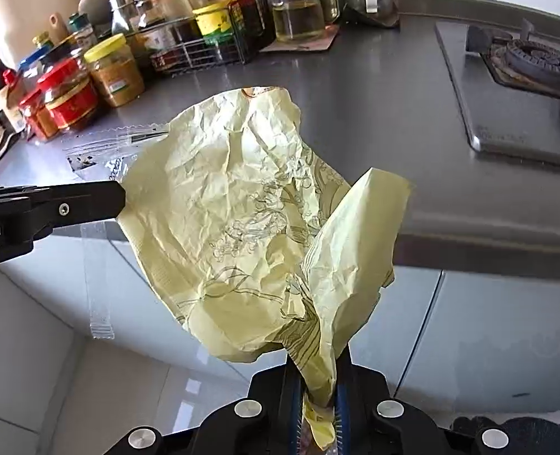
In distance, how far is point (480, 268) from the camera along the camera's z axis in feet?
0.704

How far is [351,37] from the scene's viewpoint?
0.482 m

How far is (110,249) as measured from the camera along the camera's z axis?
0.411 meters

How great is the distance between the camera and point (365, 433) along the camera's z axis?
0.065 metres

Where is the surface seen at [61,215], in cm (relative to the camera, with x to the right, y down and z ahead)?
(-9.4, -0.7, 12.6)

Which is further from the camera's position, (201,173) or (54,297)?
(54,297)

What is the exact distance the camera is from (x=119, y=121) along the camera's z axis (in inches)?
17.48

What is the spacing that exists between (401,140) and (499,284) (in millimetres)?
158

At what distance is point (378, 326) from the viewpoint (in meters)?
0.386

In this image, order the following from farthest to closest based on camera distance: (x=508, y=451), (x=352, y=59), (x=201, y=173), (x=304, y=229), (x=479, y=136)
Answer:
(x=352, y=59), (x=479, y=136), (x=201, y=173), (x=304, y=229), (x=508, y=451)

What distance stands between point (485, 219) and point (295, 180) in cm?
16.2

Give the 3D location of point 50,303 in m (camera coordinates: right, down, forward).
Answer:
(-0.701, 0.206, 0.848)

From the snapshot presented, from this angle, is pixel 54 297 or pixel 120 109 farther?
pixel 54 297

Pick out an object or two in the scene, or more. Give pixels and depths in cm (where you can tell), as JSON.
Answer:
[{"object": "crumpled yellow paper wrapper", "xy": [248, 228], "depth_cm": 12.8}, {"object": "clear bag", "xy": [103, 156]}]

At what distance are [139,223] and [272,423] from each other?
10.9 cm

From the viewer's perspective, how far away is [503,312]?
11.67 inches

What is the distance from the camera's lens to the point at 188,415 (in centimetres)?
91.3

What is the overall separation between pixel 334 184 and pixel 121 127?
1.346 feet
